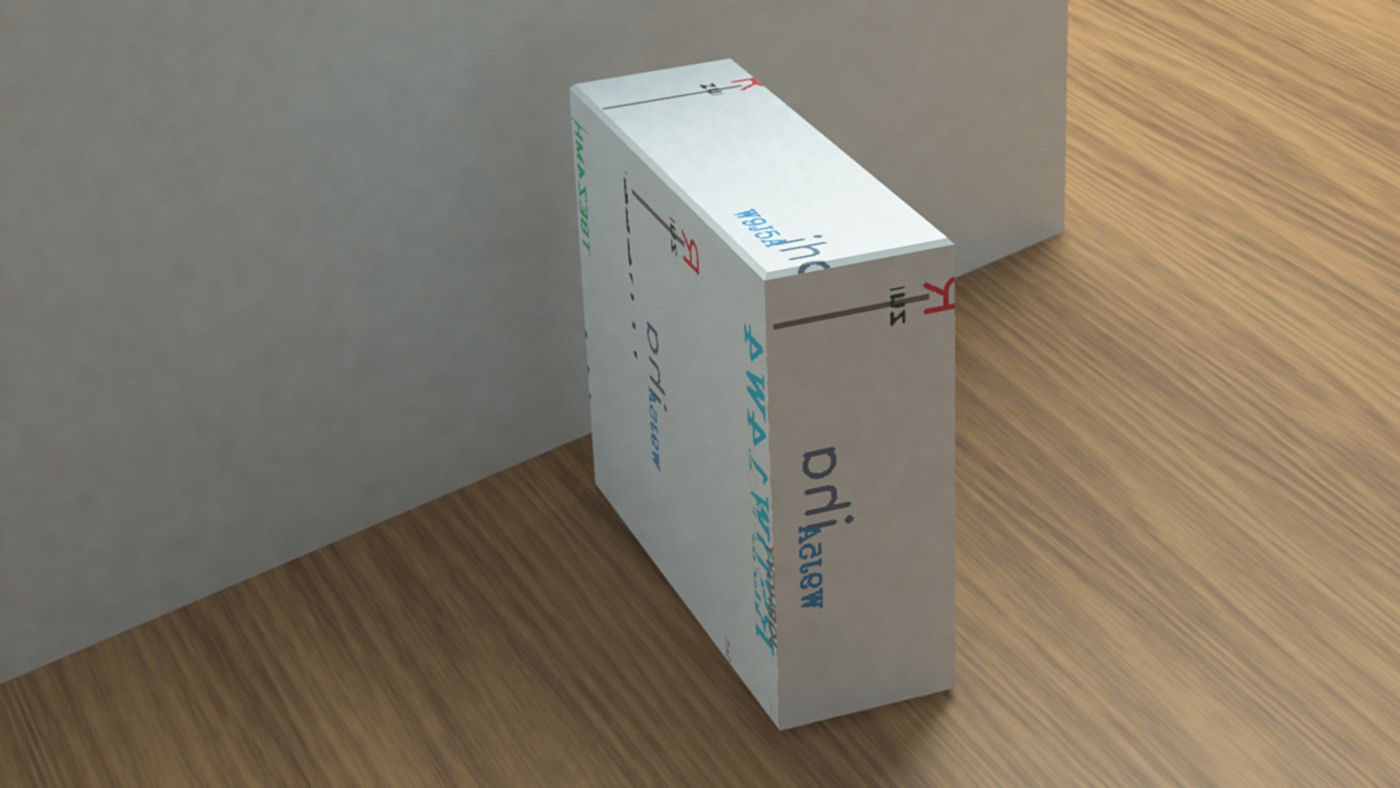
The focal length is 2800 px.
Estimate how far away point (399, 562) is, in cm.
45.2
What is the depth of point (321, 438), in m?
0.451
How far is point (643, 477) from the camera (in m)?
0.444
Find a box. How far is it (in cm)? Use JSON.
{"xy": [771, 386], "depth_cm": 37.8}
